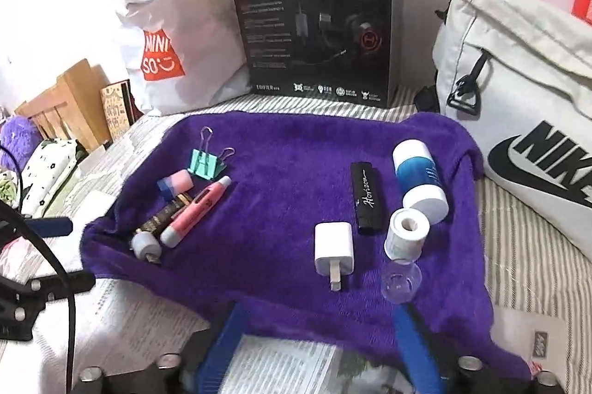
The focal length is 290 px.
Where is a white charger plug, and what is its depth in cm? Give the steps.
Pixel: (333, 238)
Edges: (334, 222), (334, 291)
Apparent span = 291 - 222 = 69 px
True span ~ 4.8 cm
Distance from the camera = focal length * true span / apparent span = 290 * 4.8 / 69 = 20.2 cm
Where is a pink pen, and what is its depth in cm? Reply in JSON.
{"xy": [212, 194], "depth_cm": 25.1}
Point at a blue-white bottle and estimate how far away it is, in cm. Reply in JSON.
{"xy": [415, 165], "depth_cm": 21.9}
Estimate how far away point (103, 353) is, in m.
0.17
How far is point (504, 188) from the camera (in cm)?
24.6
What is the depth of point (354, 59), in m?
0.31
